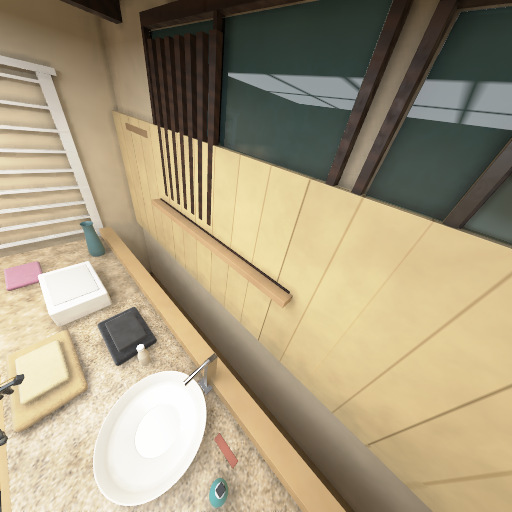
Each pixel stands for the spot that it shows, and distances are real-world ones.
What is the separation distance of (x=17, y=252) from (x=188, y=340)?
1.807 meters

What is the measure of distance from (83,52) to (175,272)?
1.829 meters

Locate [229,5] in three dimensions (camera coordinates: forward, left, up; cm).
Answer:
(64.2, 9.2, 86.5)

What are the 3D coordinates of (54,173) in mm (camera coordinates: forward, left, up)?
(1533, 1662, 680)

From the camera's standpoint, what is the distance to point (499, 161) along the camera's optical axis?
0.383 meters

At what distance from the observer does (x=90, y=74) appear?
1.414 m

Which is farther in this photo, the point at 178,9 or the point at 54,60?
the point at 54,60

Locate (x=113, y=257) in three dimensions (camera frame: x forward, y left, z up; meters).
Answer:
(1.684, 1.290, -0.014)

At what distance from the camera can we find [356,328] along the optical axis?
724mm

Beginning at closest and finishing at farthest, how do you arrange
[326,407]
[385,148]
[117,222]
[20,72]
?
[385,148] < [326,407] < [20,72] < [117,222]

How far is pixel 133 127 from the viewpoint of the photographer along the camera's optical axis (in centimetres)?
142.5

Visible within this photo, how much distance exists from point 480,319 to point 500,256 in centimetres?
17.3

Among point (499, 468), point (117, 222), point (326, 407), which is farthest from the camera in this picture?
point (117, 222)

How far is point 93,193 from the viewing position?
177.9cm

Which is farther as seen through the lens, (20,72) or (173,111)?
(20,72)

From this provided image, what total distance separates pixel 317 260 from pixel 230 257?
49.9 centimetres

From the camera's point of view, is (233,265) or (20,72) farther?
(20,72)

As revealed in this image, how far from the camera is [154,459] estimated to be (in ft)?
2.527

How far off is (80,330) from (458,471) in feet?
6.121

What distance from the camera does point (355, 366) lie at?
0.789 meters

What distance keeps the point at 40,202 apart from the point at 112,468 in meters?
1.969

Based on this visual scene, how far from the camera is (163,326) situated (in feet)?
4.080

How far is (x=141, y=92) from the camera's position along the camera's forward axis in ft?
4.184
